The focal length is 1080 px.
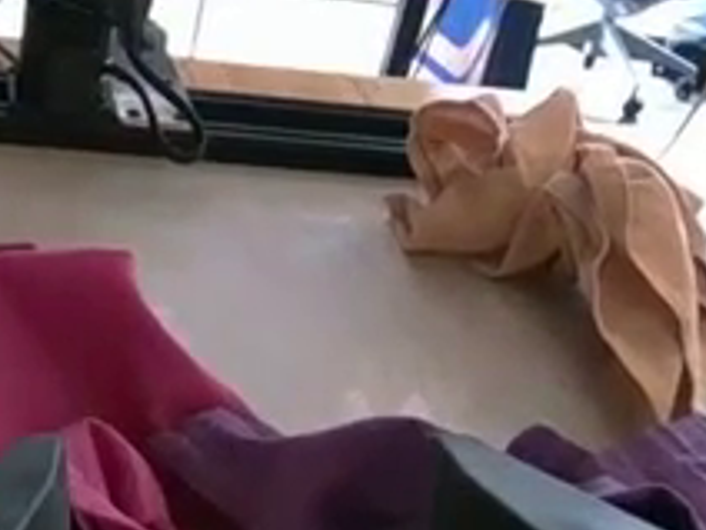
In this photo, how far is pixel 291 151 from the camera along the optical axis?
27.16 inches

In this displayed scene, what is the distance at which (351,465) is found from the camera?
0.370 metres

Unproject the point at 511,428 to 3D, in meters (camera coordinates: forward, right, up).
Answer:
(0.516, 0.070, -0.075)

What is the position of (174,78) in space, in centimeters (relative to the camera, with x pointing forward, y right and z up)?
(69.4, -11.7, 12.1)

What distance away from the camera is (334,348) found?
53.4cm

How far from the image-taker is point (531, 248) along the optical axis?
2.005 feet

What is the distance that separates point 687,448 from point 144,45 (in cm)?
39.7

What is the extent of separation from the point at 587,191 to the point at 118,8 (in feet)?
0.923

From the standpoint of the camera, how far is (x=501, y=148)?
609 millimetres

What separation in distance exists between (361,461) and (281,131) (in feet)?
1.235

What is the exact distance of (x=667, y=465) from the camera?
0.457 meters

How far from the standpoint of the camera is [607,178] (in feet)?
1.766

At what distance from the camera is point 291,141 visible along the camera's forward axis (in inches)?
27.07

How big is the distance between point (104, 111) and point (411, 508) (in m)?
0.358

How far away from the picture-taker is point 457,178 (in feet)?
2.015

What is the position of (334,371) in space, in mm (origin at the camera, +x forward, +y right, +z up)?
(514, -11, -50)

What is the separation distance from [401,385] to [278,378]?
60 mm
